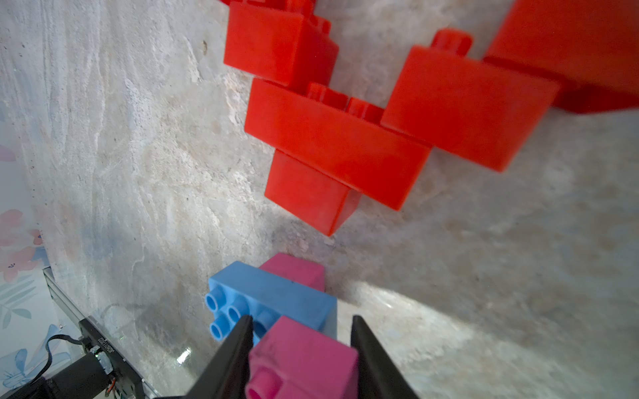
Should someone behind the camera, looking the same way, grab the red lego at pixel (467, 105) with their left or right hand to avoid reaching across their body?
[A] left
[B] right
B

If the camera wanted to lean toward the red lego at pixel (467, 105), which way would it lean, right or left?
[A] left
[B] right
B

